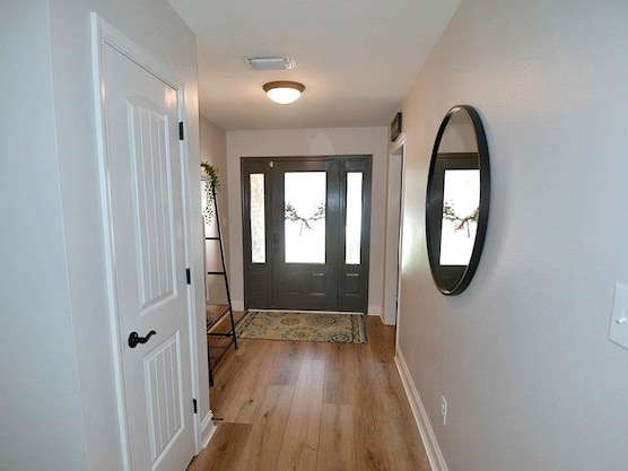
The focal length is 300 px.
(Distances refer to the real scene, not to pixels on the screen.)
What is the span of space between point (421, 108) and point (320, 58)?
810mm

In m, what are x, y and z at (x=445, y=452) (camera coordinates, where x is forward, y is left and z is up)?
(1.55, -0.70, -1.15)

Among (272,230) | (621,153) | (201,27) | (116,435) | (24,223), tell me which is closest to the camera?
(621,153)

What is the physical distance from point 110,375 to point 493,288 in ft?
4.91

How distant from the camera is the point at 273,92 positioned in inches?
95.8

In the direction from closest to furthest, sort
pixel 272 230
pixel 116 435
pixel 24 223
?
pixel 24 223
pixel 116 435
pixel 272 230

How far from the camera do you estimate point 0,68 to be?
36.3 inches

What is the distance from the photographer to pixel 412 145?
245cm

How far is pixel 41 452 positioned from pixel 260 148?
357 centimetres

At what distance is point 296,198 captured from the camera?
404 cm

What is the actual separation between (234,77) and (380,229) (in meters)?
2.50

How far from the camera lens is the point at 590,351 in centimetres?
65

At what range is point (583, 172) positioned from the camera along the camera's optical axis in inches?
26.6

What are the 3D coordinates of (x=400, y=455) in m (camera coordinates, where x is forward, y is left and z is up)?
(1.79, -0.53, -1.34)

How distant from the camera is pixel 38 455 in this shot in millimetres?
1075

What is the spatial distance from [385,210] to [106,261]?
3.22 meters

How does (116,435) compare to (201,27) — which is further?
(201,27)

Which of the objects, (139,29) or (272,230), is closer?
(139,29)

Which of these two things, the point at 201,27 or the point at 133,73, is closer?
the point at 133,73

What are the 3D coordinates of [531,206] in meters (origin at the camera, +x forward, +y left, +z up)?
(0.88, -0.66, 0.09)

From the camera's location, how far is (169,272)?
1567 mm

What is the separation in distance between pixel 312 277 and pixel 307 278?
7cm

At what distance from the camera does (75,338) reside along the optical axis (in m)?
1.00
